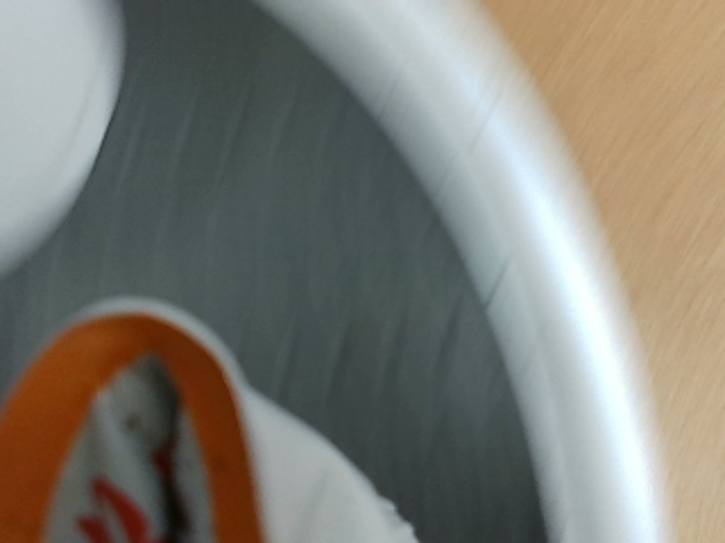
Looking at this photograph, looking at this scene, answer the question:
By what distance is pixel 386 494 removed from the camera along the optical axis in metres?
0.122

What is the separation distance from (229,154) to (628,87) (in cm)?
25.2

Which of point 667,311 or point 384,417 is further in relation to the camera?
point 667,311

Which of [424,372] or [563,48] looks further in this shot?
[563,48]

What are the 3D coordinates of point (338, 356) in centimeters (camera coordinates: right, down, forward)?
(-0.6, 1.6, 12.8)

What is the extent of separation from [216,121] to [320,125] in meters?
0.021

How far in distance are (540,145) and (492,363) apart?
0.714 ft

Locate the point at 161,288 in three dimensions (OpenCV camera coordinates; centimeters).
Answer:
(-4.0, 0.3, 13.1)

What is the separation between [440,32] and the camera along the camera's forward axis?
1.095ft

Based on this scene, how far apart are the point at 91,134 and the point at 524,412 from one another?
9.7cm

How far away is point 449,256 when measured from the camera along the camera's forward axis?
0.430 feet

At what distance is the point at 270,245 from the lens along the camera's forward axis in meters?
0.133

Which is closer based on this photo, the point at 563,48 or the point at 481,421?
the point at 481,421

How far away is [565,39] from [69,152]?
0.878 feet

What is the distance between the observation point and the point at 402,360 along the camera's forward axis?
128mm

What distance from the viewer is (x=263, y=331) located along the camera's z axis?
0.129 metres

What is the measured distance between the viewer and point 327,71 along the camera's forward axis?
13.9 cm

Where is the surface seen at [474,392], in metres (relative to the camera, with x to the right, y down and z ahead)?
(0.018, 0.022, 0.126)

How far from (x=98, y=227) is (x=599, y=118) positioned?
25.7 cm

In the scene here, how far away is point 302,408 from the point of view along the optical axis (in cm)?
12.6

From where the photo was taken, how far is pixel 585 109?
0.327m
